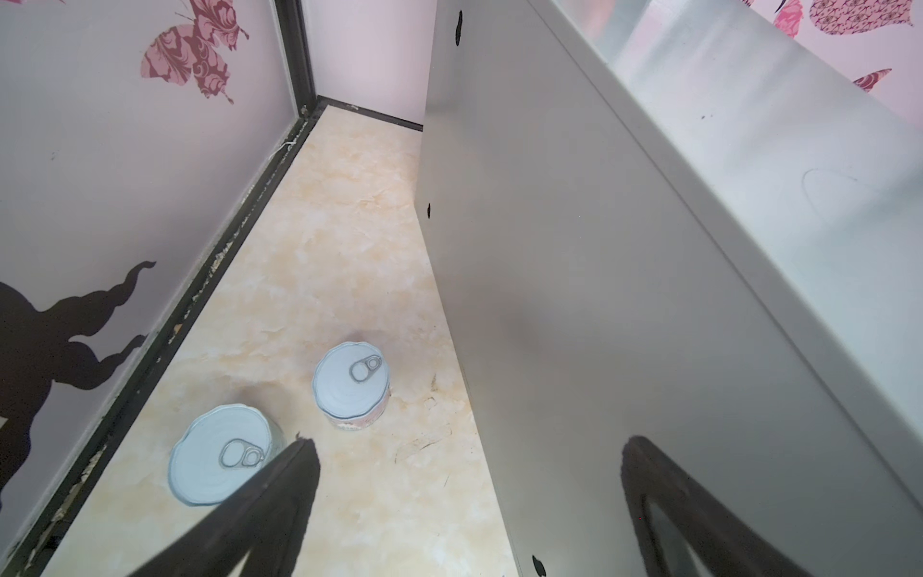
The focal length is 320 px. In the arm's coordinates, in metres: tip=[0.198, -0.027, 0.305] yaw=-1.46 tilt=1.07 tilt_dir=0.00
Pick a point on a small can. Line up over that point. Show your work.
Small can: at (351, 383)
Spot straight below the gripper: (409, 496)
Offset right in the picture ≈ -0.069 m
Offset up in the picture ≈ 0.087 m
Picture right, in the arm's axes = (cos(yaw), sin(yaw)) = (cos(-1.46), sin(-1.46)) = (0.111, -0.994)
Picture up, in the arm's axes = (-sin(yaw), cos(yaw)) = (0.994, 0.111)
Move = offset right × picture right + offset up × picture up = -0.069 × (0.111, -0.994) + 0.087 × (0.994, 0.111) = (0.079, 0.078) m
New position = tip + move = (0.198, -0.027) + (0.079, 0.078) = (0.277, 0.051) m
Length of the move = √(0.079² + 0.078²) = 0.111 m
Lined up to begin with (within 0.02 m)? 0.111 ≥ 0.02, so no
